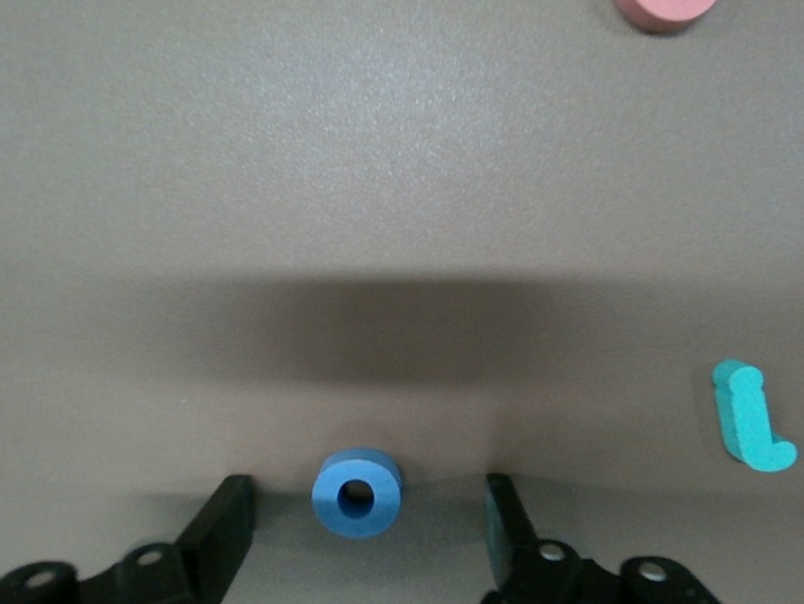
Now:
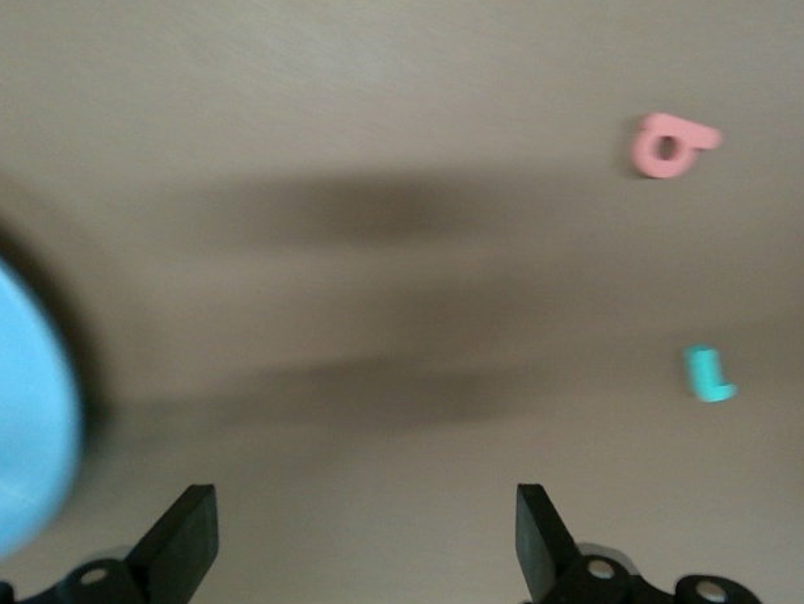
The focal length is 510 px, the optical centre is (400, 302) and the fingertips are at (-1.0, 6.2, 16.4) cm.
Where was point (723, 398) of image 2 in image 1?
[780, 468]
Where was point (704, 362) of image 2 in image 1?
[746, 394]
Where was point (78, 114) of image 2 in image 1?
out of view
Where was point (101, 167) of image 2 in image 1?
out of view
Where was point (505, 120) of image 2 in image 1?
out of view
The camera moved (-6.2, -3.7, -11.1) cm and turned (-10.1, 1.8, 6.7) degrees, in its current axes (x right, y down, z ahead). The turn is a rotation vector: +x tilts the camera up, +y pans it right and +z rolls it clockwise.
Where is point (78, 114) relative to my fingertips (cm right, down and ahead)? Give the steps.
In image 1: out of view, so can't triangulate
Estimated depth ≈ 20.0 cm
Right of the camera ≈ -12.8 cm
Down from the camera ≈ -7.4 cm
From the fingertips = (right, down, depth) − fingertips = (-12.8, -7.4, 20.0) − (-1.0, 6.2, 16.4) = (-11.8, -13.6, 3.6) cm
Between the fingers? no
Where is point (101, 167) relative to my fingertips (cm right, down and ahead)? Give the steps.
In image 1: out of view, so can't triangulate
Estimated depth ≈ 20.7 cm
Right of the camera ≈ -12.3 cm
Down from the camera ≈ -5.5 cm
From the fingertips = (right, down, depth) − fingertips = (-12.3, -5.5, 20.7) − (-1.0, 6.2, 16.4) = (-11.3, -11.7, 4.3) cm
Between the fingers? no
